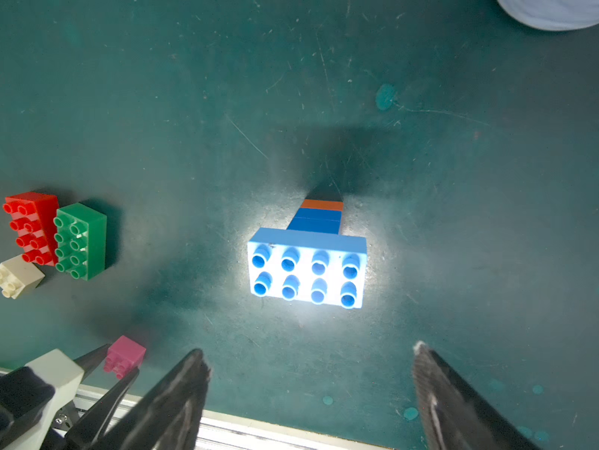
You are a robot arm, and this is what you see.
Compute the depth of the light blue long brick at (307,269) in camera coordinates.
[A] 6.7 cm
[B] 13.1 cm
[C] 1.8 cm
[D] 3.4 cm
[B]
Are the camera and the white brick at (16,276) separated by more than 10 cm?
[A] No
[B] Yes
[B]
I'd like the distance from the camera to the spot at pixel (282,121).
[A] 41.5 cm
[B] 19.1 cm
[B]
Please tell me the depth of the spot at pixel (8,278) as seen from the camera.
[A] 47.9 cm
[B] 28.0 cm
[B]
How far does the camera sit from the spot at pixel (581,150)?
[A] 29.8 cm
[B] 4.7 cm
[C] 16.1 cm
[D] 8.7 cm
[C]
